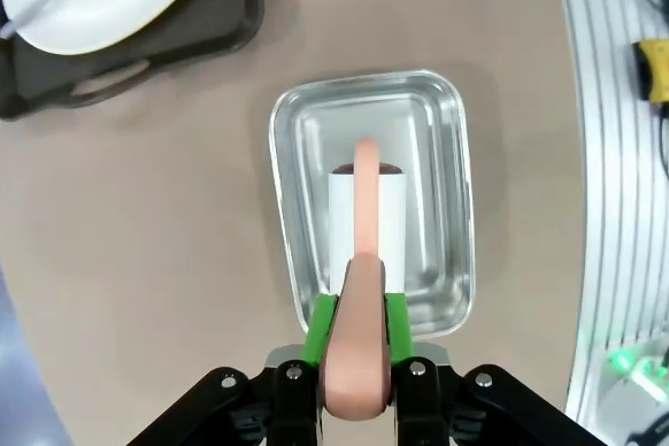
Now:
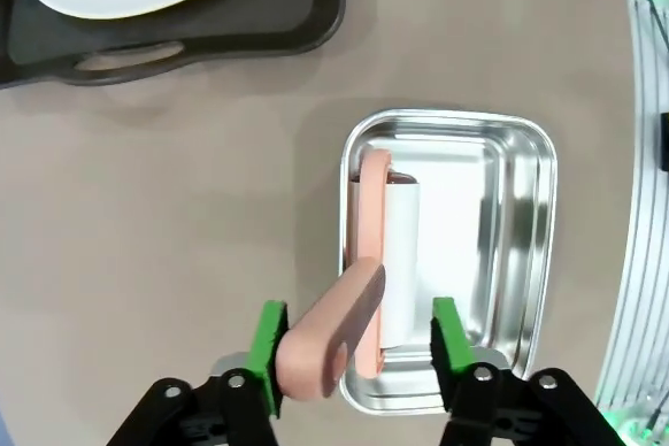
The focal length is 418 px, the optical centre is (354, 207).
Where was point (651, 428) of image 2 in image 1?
[666, 366]
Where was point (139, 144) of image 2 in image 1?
[129, 145]
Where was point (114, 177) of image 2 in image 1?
[114, 174]
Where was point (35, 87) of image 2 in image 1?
[42, 114]
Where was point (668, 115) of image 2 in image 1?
[639, 44]
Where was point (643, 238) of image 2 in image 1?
[630, 171]
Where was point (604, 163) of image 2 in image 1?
[540, 99]
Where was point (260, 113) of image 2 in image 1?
[217, 104]
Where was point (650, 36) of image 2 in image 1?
out of view
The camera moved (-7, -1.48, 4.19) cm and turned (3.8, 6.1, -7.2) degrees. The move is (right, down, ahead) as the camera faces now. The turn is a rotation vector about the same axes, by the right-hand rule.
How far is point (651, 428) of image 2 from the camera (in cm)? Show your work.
In image 1: (666, 366)
Lens distortion: too large to triangulate
Estimated depth ~ 46.5 cm
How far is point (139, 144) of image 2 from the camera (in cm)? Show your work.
In image 1: (129, 145)
Lens distortion: too large to triangulate
Estimated depth ~ 25.7 cm
